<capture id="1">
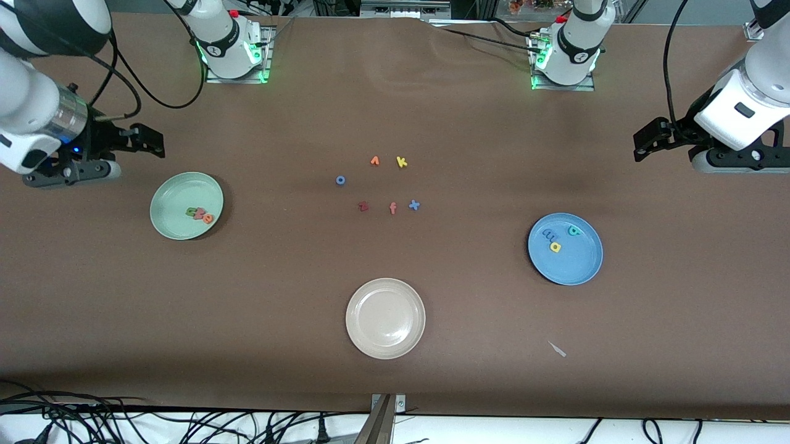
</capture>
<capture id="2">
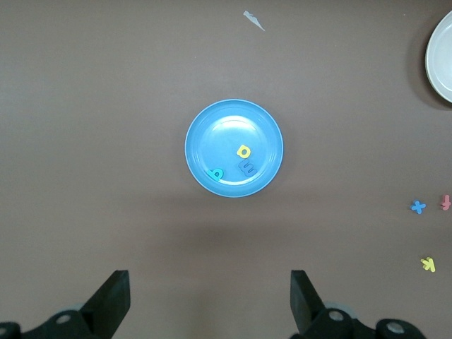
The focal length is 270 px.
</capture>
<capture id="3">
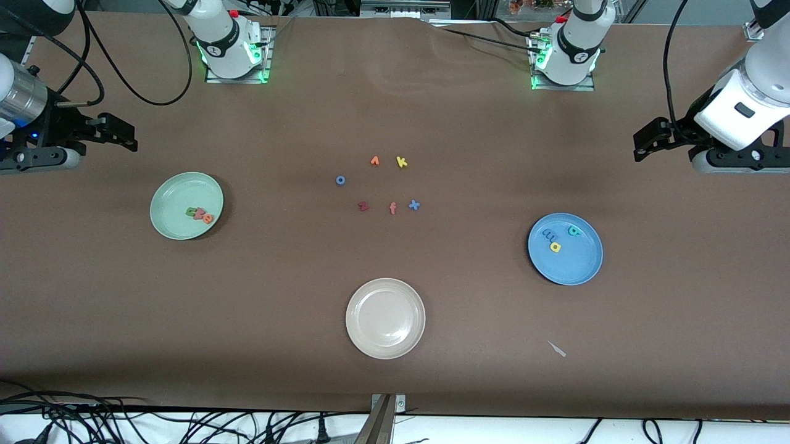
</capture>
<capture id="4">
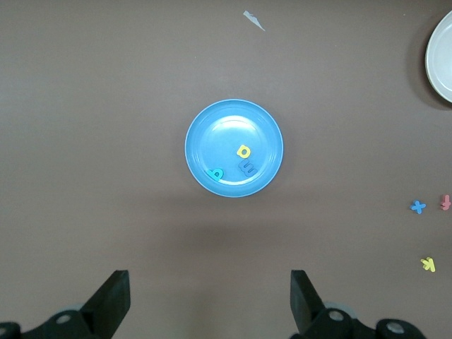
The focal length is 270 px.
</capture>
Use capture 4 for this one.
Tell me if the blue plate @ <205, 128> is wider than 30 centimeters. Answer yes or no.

no

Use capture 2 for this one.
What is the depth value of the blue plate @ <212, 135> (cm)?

approx. 56.4 centimeters

